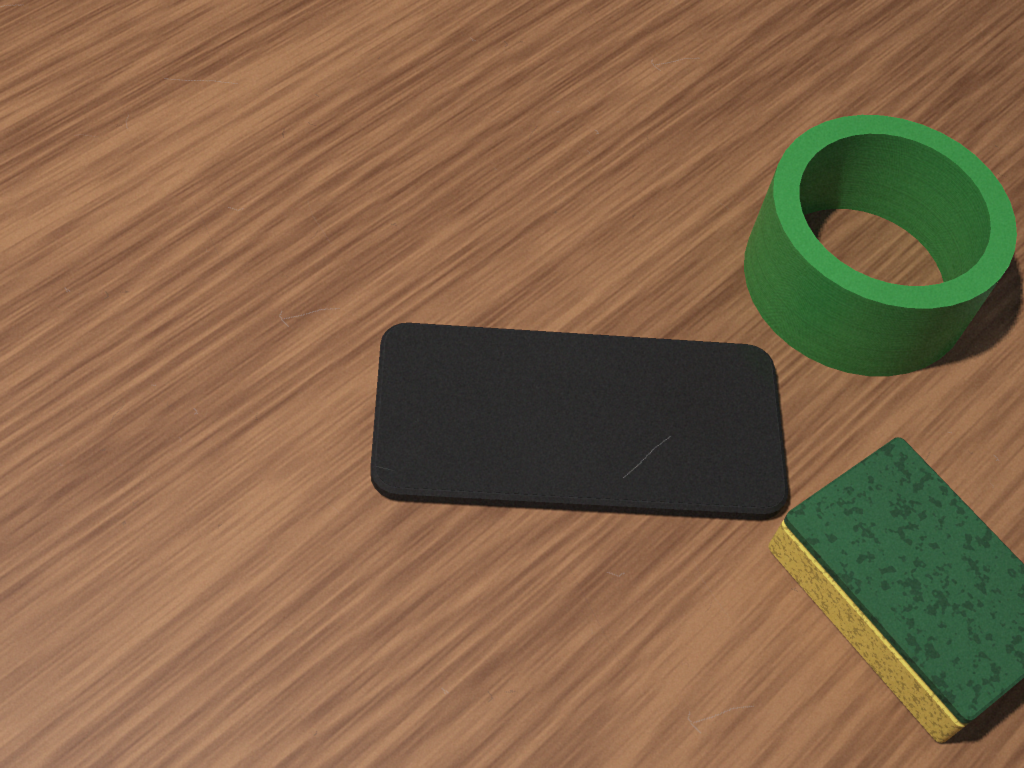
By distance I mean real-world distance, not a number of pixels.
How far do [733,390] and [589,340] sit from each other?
5.9 centimetres

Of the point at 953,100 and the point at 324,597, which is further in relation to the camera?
the point at 953,100

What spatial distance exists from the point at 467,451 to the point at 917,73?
303mm

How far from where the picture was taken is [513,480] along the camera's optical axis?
19.02 inches

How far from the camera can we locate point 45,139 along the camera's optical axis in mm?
557

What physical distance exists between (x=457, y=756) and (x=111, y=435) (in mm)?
174

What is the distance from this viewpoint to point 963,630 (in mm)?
446

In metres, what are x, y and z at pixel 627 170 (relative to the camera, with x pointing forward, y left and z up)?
(0.577, -0.050, 0.093)

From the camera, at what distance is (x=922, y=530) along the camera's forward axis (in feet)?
1.524

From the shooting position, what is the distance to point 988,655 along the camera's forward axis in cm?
44.2

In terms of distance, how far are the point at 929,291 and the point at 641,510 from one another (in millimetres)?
136

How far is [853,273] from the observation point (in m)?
0.497

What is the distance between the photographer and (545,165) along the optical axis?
575mm

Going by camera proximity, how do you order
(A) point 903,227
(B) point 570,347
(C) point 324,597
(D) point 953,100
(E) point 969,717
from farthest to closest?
(D) point 953,100 > (A) point 903,227 > (B) point 570,347 > (C) point 324,597 > (E) point 969,717

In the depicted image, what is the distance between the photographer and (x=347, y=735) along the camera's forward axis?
1.434 ft

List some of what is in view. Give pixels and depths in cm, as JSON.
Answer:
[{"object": "phone", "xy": [577, 422], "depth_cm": 49.9}, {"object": "sponge", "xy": [912, 585], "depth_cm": 45.3}]

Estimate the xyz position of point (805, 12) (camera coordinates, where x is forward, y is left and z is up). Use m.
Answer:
(0.641, -0.142, 0.180)

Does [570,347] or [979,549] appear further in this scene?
[570,347]
